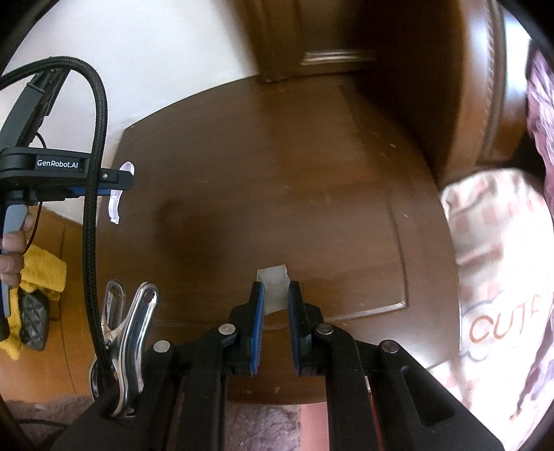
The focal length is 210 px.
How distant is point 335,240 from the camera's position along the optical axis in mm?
184

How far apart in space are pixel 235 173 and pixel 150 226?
123 millimetres

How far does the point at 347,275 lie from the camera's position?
0.572ft

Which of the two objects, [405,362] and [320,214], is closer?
[405,362]

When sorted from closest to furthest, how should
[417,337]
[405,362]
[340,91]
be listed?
[405,362], [417,337], [340,91]

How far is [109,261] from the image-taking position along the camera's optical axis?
22.9cm

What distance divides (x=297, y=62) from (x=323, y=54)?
3.9cm

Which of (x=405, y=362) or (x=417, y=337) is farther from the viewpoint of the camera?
(x=417, y=337)

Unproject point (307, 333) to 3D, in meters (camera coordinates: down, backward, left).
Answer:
(0.039, -0.075, -0.011)

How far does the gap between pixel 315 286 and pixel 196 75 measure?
343 millimetres

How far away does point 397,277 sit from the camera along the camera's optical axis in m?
0.165

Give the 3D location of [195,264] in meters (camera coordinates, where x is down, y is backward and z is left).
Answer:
(0.033, -0.204, 0.084)

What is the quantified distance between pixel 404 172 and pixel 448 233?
0.255 ft

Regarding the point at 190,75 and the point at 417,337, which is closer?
the point at 417,337

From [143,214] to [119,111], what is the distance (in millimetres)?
242

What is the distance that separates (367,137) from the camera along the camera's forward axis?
202 mm

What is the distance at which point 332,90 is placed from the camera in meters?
0.227

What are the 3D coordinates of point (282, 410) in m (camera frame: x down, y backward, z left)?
(0.172, -0.153, -0.004)

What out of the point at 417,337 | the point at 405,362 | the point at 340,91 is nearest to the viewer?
the point at 405,362

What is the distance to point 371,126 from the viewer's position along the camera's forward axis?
0.670 feet

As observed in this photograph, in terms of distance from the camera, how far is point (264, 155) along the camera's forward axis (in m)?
0.218

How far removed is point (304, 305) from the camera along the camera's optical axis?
0.318 ft

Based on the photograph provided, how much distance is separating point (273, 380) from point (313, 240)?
137 millimetres
